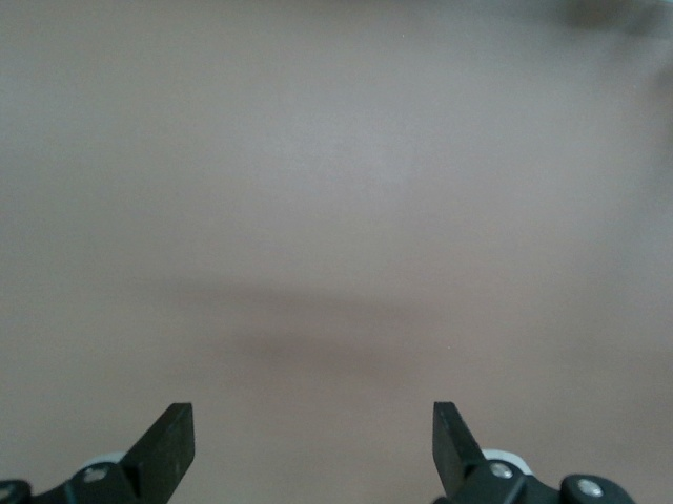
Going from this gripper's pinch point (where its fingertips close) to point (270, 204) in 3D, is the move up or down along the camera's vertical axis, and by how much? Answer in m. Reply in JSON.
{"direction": "up", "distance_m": 0.135}

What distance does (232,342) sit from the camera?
0.59m

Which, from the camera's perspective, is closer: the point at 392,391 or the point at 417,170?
the point at 417,170

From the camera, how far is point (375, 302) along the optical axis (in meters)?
0.59

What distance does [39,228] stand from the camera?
558mm

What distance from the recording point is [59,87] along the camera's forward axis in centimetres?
53.7

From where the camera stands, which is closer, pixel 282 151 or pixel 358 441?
pixel 282 151

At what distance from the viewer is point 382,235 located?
57.6 centimetres

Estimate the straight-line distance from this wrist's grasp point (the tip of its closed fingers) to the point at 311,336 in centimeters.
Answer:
43.1

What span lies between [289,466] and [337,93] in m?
0.55

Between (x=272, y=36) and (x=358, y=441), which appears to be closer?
(x=272, y=36)

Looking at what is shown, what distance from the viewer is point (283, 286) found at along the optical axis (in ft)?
1.90

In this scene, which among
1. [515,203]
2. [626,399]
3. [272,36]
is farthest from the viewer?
[626,399]

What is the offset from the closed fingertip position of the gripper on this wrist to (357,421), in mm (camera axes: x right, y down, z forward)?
(36, 185, 445)

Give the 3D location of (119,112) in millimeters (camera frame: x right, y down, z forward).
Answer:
(-296, -193, 543)

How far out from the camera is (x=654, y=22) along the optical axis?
55.2cm

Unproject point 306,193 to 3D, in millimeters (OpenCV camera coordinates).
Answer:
(-46, -87, 565)

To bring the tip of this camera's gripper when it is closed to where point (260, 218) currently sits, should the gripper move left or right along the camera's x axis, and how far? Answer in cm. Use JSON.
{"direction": "left", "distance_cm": 10.0}

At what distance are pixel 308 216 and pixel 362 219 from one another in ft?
0.25

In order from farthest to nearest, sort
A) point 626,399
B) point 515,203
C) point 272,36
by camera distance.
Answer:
1. point 626,399
2. point 515,203
3. point 272,36

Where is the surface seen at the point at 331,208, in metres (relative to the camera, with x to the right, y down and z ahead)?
(-0.011, -0.067, 0.569)

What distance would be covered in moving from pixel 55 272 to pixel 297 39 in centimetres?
46.4

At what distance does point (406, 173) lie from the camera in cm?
56.6

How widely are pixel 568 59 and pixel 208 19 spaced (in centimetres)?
48.8

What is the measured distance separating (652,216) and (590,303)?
0.501 ft

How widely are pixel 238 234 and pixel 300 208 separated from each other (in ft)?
0.31

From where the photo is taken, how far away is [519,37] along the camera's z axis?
548 mm
